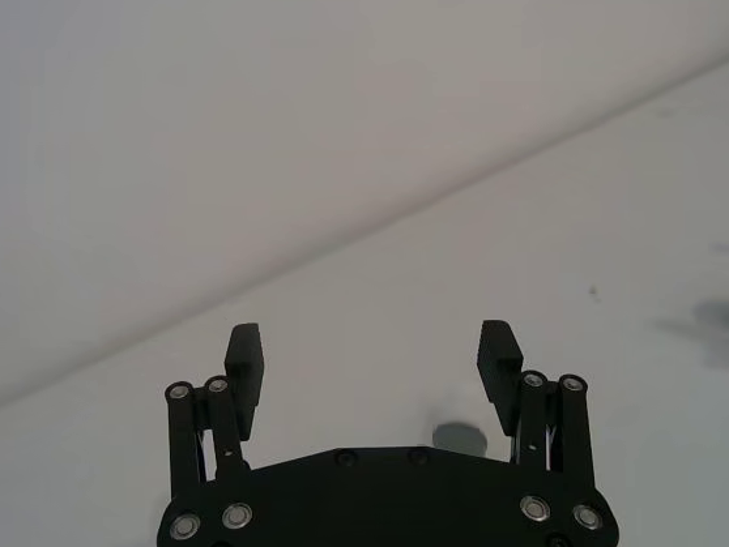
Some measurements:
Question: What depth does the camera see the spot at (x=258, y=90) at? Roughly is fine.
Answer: The camera sees the spot at (x=258, y=90) at a depth of 34 centimeters.

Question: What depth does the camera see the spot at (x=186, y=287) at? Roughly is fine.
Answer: The camera sees the spot at (x=186, y=287) at a depth of 37 centimeters.

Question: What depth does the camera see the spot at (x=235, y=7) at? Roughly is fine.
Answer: The camera sees the spot at (x=235, y=7) at a depth of 31 centimeters.

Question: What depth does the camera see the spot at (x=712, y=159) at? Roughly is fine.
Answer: The camera sees the spot at (x=712, y=159) at a depth of 41 centimeters.

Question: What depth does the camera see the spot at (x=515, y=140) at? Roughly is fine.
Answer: The camera sees the spot at (x=515, y=140) at a depth of 49 centimeters.

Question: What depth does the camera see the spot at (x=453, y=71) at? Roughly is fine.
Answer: The camera sees the spot at (x=453, y=71) at a depth of 43 centimeters.

